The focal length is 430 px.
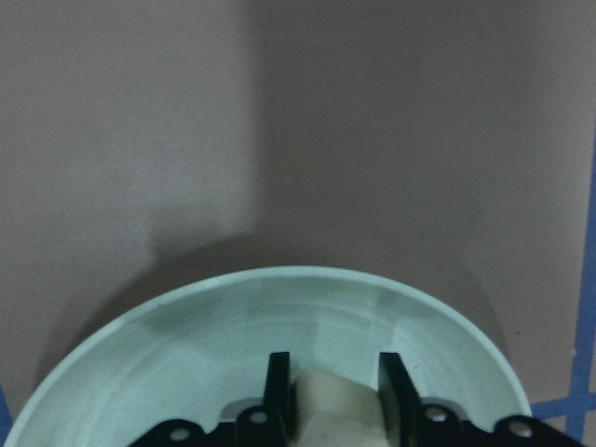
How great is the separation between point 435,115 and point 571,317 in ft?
0.359

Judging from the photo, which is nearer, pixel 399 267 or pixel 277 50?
pixel 277 50

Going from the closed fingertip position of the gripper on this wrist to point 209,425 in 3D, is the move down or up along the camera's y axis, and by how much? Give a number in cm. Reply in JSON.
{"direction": "down", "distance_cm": 2.1}

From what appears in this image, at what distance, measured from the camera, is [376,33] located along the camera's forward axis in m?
0.146

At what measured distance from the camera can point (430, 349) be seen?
6.64 inches

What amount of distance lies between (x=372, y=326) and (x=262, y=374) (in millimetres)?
46

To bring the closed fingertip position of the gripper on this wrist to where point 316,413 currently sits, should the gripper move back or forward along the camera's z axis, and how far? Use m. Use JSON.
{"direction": "back", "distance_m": 0.031}

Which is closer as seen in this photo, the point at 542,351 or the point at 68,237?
the point at 68,237

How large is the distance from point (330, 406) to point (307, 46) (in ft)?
0.381

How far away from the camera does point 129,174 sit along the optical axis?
14.5 centimetres

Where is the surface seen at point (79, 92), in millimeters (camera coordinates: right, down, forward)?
(-71, -42, 137)

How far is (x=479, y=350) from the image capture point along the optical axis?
155 mm

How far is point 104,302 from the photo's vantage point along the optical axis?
6.06 inches

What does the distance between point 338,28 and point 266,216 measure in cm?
6.8

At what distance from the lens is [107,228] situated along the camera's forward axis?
0.148 m

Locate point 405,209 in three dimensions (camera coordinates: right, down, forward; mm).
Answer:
(39, -5, 163)

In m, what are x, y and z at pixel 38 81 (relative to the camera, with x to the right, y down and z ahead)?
(-0.083, -0.044, 0.135)

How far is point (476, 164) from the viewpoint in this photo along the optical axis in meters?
0.163

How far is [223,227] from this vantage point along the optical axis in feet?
0.504

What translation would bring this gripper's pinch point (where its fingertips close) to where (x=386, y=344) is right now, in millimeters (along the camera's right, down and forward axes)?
(21, -11, 9)

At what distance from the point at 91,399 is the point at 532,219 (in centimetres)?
17.9

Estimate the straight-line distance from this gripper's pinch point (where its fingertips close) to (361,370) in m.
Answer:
0.017

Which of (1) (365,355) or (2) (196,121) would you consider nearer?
(2) (196,121)

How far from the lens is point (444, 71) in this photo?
0.152m

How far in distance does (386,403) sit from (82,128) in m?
0.133
